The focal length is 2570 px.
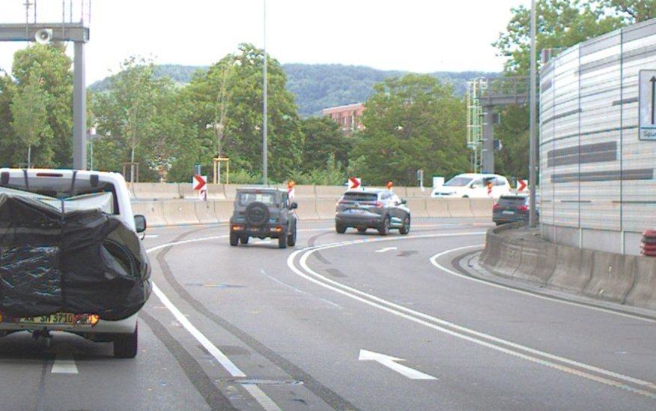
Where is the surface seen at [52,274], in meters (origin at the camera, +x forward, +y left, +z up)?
(23.21, 2.50, -0.62)

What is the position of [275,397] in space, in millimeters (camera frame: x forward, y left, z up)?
(20157, 407, -1501)

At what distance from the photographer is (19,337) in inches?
951

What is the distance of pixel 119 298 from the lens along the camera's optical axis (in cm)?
2329

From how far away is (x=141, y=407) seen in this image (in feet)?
62.5

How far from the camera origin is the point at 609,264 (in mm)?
48242

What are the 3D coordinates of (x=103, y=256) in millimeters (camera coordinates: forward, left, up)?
(23246, 2037, -463)

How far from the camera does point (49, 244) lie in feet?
76.6

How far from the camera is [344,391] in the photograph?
69.7ft

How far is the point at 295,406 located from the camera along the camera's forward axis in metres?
19.4

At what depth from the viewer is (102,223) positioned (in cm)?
2300

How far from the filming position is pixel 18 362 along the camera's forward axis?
23.9m
